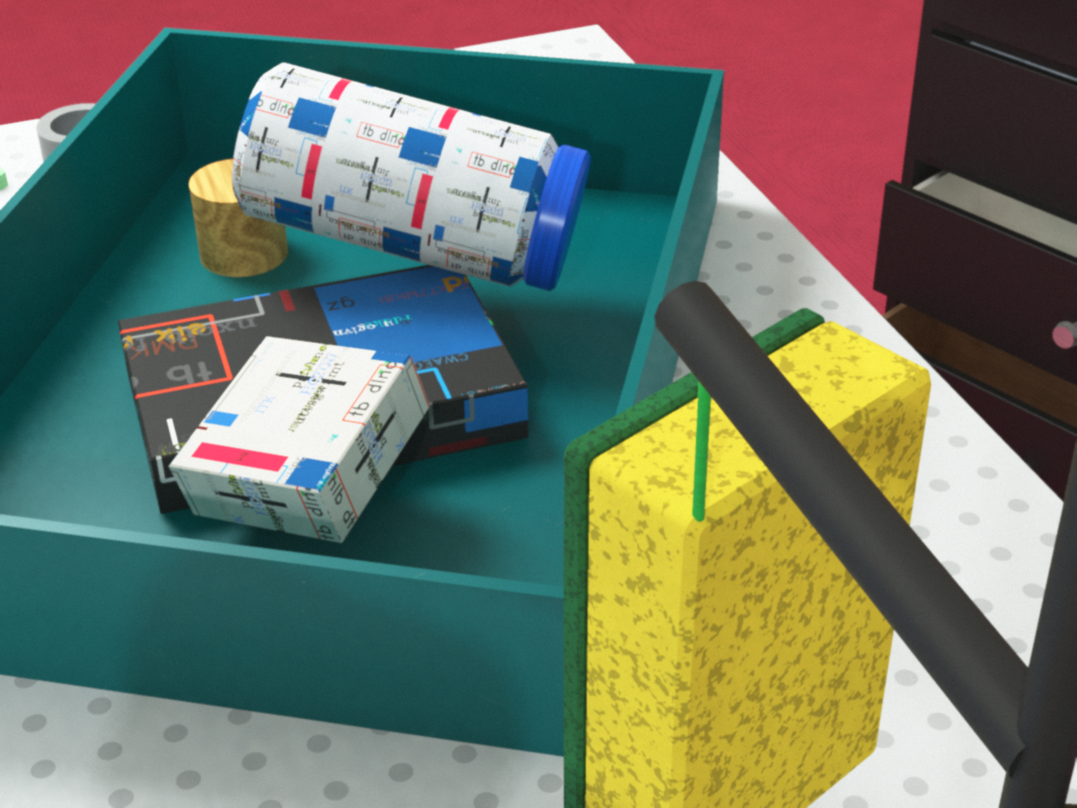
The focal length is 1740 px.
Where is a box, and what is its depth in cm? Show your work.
Position in the image: (302, 437)
Edges: (242, 523), (355, 348)
Size in the image = √((355 - 242)² + (523 - 348)²) = 208 px
True size ≈ 8.3 cm
Depth = focal length · true size / size in the image = 1740 · 8.3 / 208 = 69.4 cm
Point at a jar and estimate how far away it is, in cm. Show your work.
Position in the image: (408, 177)
Edges: (238, 131), (575, 223)
Size in the image = √((575 - 238)² + (223 - 131)²) = 349 px
True size ≈ 15.4 cm
Depth = focal length · true size / size in the image = 1740 · 15.4 / 349 = 76.8 cm
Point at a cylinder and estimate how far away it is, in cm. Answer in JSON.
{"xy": [231, 229], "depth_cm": 84.6}
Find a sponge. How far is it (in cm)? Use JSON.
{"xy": [731, 598], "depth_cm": 33.0}
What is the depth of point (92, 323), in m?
0.83
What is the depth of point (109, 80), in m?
2.81
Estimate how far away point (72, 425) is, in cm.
76.5
